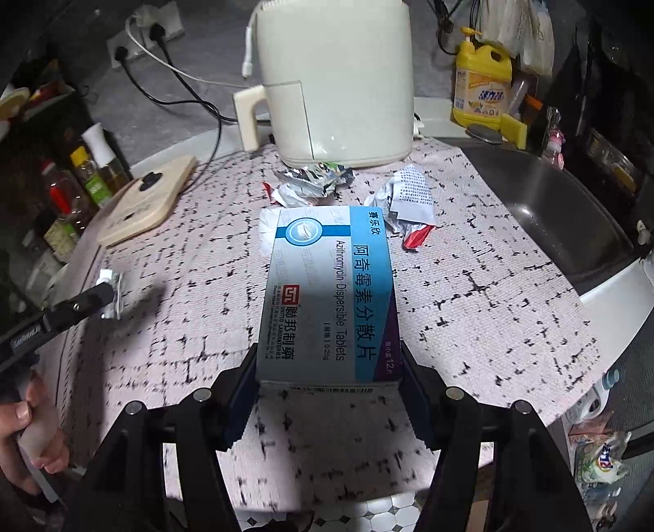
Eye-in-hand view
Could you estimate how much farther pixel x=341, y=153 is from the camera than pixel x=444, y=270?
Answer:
The difference in camera distance, pixel x=341, y=153 minus pixel x=444, y=270, is 83 mm.
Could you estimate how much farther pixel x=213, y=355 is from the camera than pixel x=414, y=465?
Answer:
The difference in camera distance, pixel x=213, y=355 minus pixel x=414, y=465, is 65 mm.
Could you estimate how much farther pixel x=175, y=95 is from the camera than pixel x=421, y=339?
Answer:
The difference in camera distance, pixel x=175, y=95 minus pixel x=421, y=339, is 163 mm.
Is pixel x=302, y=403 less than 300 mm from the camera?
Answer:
Yes.
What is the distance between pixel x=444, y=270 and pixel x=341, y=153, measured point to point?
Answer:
The direct distance between pixel x=444, y=270 and pixel x=341, y=153 works out to 196 mm.
